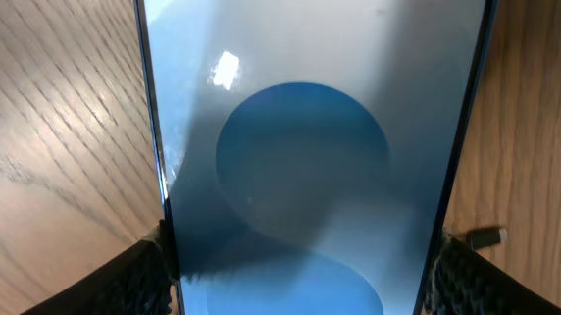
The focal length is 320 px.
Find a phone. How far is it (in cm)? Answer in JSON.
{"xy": [313, 59], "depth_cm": 6.7}
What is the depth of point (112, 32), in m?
0.135
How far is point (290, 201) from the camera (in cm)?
8.1
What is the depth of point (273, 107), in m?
0.072
